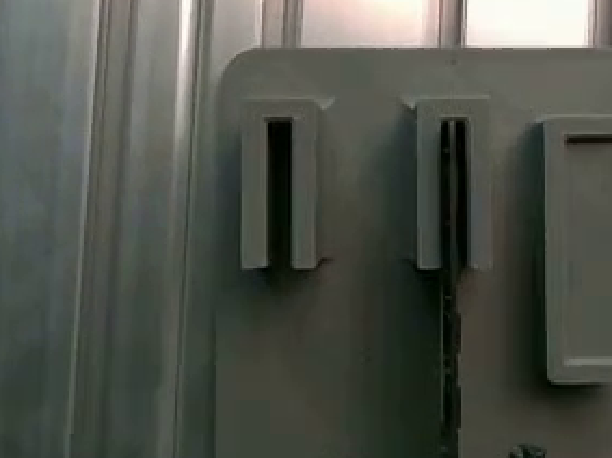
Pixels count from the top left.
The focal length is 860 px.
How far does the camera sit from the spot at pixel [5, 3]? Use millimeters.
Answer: 207 mm.
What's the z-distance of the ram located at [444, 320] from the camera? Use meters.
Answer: 0.182 m.
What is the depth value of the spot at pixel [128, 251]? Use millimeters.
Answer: 208 mm.
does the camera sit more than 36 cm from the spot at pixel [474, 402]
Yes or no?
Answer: No.
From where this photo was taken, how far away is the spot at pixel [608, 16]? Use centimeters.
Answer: 20.0 cm.
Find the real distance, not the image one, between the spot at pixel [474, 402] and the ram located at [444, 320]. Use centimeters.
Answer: 2.8 cm.
